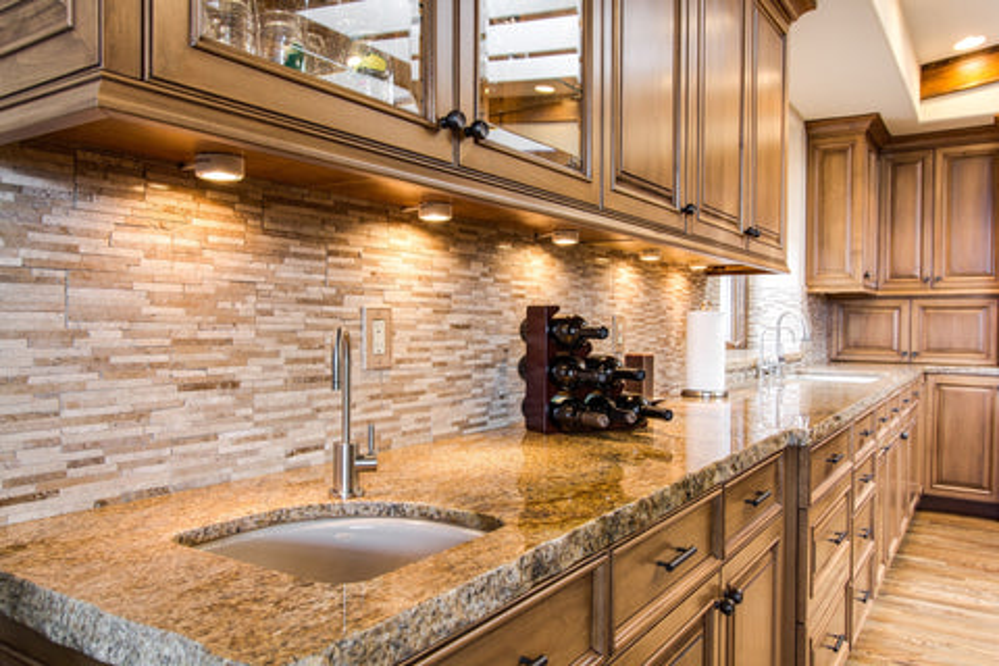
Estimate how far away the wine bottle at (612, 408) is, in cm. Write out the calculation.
Edge pixels: (583, 404), (640, 403)
True size ≈ 13.4 cm
Size in the image = √((640 - 583)² + (404 - 403)²) = 57 px
Focal length ≈ 720 px
Distance = focal length · true size / size in the image = 720 · 13.4 / 57 = 169.3 cm
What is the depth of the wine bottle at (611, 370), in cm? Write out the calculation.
Edge pixels: (585, 369), (644, 370)
True size ≈ 13.8 cm
Size in the image = √((644 - 585)² + (370 - 369)²) = 59 px
Distance = focal length · true size / size in the image = 720 · 13.8 / 59 = 168.4 cm
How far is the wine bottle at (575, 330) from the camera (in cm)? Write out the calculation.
Edge pixels: (549, 333), (609, 330)
True size ≈ 13.8 cm
Size in the image = √((609 - 549)² + (333 - 330)²) = 60 px
Distance = focal length · true size / size in the image = 720 · 13.8 / 60 = 165.6 cm
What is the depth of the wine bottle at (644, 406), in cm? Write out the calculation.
Edge pixels: (616, 404), (673, 415)
True size ≈ 14.1 cm
Size in the image = √((673 - 616)² + (415 - 404)²) = 58 px
Distance = focal length · true size / size in the image = 720 · 14.1 / 58 = 175.0 cm
